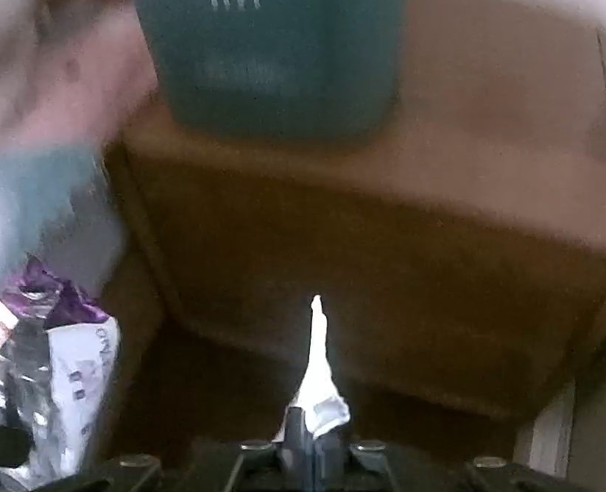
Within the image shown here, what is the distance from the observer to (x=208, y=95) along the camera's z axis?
0.405 metres

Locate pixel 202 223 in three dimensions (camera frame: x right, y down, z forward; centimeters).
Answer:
(-9.8, -2.2, 51.5)

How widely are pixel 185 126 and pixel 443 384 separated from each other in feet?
1.391

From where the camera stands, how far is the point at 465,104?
0.456 m

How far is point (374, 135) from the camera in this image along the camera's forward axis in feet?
1.406

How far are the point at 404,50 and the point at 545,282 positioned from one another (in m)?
0.265

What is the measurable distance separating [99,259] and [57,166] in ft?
0.429

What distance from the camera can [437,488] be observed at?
0.077m

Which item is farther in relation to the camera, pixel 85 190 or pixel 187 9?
pixel 85 190

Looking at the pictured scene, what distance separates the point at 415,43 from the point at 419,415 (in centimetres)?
50.2

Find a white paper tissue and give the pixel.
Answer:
(318, 359)

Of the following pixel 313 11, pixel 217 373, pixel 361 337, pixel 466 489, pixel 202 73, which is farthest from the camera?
pixel 217 373

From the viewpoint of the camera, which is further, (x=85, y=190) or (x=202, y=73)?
(x=85, y=190)

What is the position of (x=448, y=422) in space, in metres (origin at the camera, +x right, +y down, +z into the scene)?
(0.209, 0.252, 0.718)

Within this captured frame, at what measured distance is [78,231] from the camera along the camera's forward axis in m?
0.470

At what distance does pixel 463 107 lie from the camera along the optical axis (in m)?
0.453

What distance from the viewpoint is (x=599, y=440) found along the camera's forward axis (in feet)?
1.633

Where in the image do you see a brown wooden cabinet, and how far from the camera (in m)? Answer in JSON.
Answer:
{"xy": [399, 204], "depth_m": 0.411}

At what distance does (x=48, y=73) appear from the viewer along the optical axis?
485 millimetres
